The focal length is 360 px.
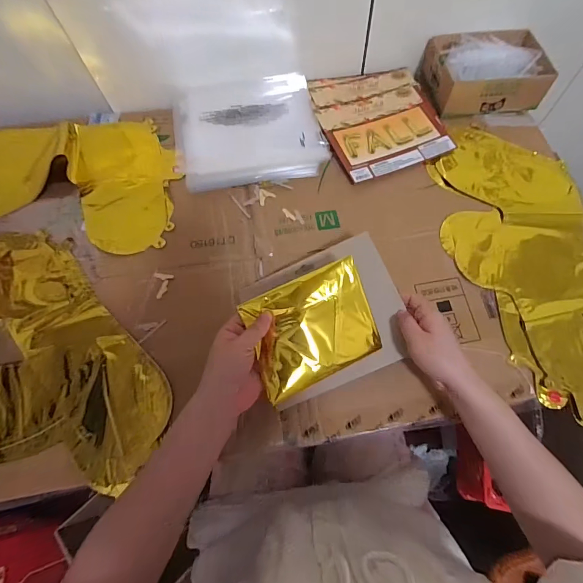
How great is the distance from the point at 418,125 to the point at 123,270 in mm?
518

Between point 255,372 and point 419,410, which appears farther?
point 419,410

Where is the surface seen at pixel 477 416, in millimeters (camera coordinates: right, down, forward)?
(191, 127, 370)

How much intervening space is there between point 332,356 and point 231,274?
0.191m

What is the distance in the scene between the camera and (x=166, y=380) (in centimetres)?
46.3

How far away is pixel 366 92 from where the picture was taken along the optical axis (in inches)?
24.65

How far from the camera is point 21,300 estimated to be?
1.665ft

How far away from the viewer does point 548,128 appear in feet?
3.753

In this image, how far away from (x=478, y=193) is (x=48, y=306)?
0.635 metres

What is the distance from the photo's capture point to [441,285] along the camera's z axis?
0.491 meters

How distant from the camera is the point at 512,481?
14.38 inches

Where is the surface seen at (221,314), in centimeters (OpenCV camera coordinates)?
(-9.2, 2.9, 49.4)

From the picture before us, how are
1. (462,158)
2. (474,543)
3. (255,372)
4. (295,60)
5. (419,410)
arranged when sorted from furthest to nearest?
(474,543)
(295,60)
(462,158)
(419,410)
(255,372)

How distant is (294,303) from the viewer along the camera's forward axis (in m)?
0.409

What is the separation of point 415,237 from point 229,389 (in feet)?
1.095

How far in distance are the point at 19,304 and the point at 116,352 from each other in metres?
0.154

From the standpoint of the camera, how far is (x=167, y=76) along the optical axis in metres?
0.578

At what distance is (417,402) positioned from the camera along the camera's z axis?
0.445m

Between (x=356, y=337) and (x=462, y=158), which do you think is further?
(x=462, y=158)

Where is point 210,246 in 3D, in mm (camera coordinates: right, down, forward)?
(-116, -66, 532)

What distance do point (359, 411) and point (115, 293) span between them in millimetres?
353

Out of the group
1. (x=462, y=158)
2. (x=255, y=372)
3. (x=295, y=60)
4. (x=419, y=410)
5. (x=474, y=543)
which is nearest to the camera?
(x=255, y=372)

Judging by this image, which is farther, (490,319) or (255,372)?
(490,319)
